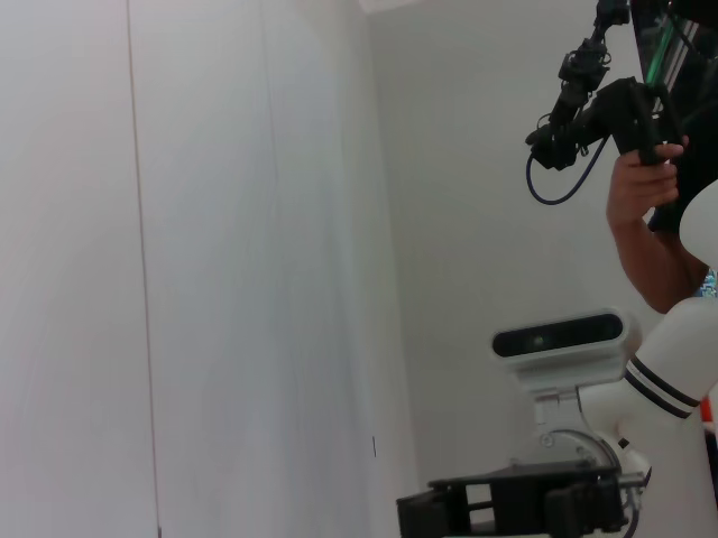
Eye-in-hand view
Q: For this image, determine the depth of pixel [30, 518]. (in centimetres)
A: 50.0 centimetres
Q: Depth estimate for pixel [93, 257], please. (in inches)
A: 23.9 inches
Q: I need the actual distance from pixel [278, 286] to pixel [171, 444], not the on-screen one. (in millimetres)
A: 340 millimetres
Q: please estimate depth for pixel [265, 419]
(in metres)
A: 0.877 metres
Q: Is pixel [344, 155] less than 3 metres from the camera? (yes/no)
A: yes
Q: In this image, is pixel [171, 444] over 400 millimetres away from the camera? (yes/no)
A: yes
